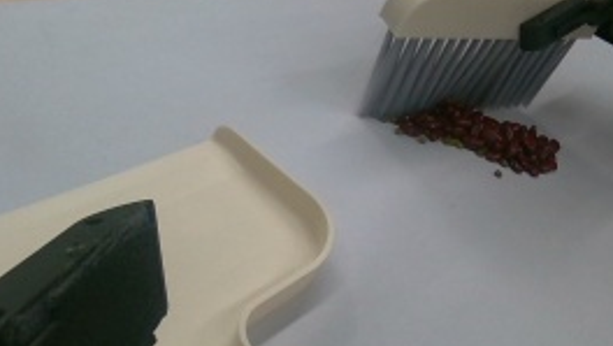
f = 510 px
Query: Need depth of the point at [282, 73] from the camera.
Result: 35.6 cm
Query: Looking at this photo, what's the depth of the point at [602, 105]?
Result: 43.0 cm
Query: I wonder if the point at [400, 284] is further away from the camera than the point at [33, 10]. Reply YES or NO.
Result: NO
Query: At what distance from the camera does the point at [8, 175] appear?
Result: 23.5 cm
Query: How far from the camera would you say the point at [316, 114] is?
Result: 32.4 cm
